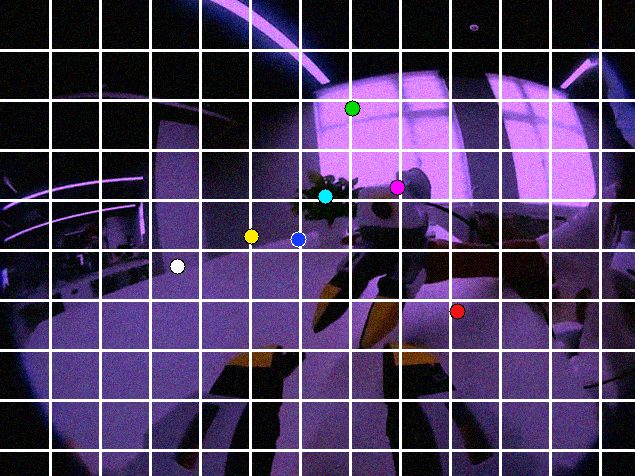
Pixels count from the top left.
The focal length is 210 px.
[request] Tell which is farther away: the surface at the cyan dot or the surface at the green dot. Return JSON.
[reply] {"estimate": "surface at the green dot"}
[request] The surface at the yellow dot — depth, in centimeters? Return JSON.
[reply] {"estimate_cm": 299.6}
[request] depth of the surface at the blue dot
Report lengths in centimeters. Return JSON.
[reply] {"estimate_cm": 141.3}
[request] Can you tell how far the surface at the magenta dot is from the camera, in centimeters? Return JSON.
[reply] {"estimate_cm": 20.4}
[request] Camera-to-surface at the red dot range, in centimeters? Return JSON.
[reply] {"estimate_cm": 24.6}
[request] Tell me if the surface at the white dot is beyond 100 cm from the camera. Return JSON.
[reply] {"estimate": true}
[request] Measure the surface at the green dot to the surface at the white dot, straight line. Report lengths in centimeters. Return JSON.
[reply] {"estimate_cm": 298.9}
